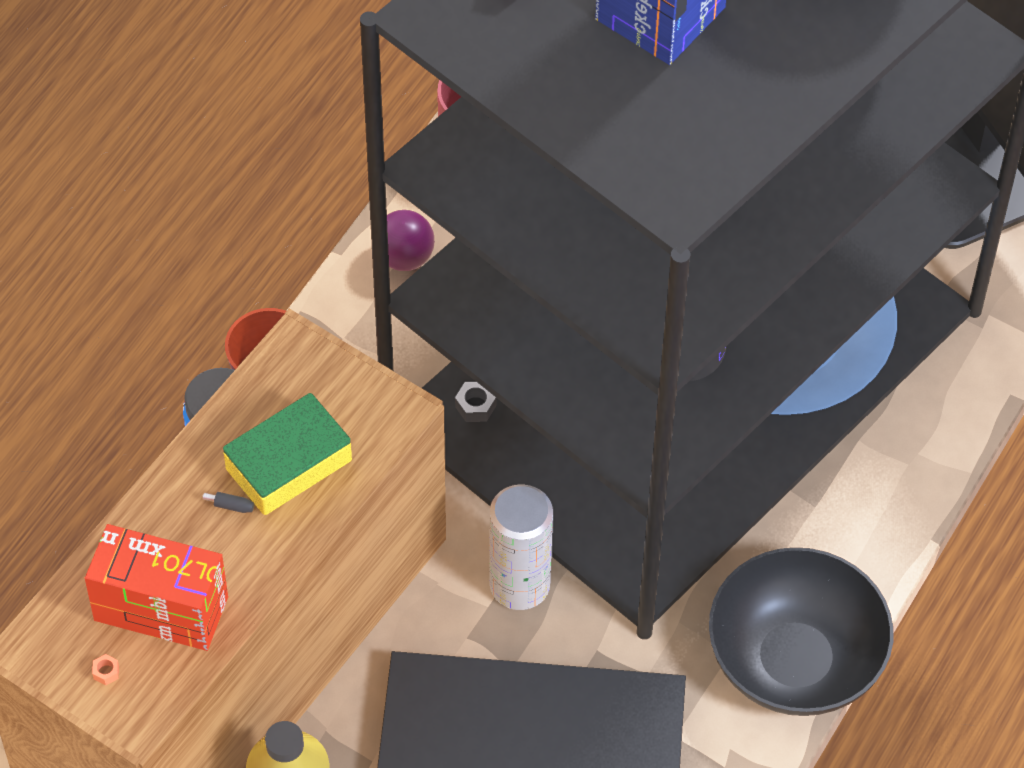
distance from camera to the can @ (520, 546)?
approximately 8.7 feet
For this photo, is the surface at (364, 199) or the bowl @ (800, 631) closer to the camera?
the bowl @ (800, 631)
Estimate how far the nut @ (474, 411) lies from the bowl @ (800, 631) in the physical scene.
approximately 1.2 feet
